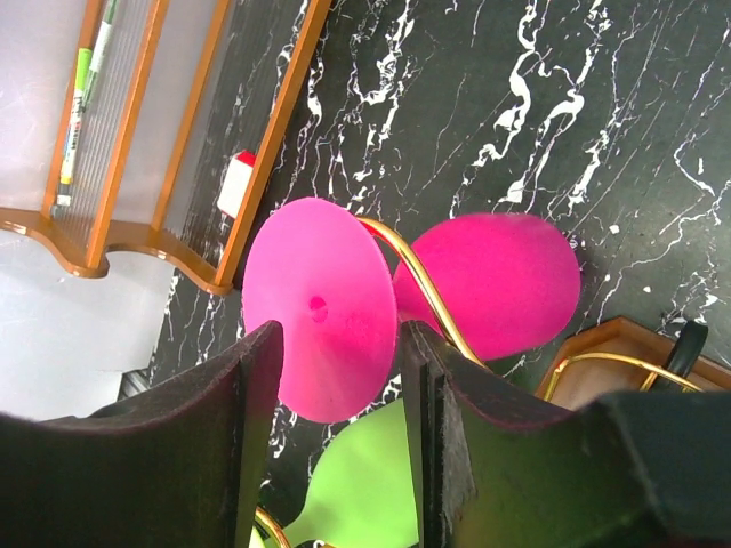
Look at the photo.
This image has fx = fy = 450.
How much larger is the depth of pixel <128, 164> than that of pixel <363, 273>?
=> Approx. 17.2 inches
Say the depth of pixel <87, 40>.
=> Approx. 18.2 inches
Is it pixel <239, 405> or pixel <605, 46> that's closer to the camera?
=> Pixel <239, 405>
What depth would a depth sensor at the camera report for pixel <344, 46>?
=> Approx. 18.2 inches
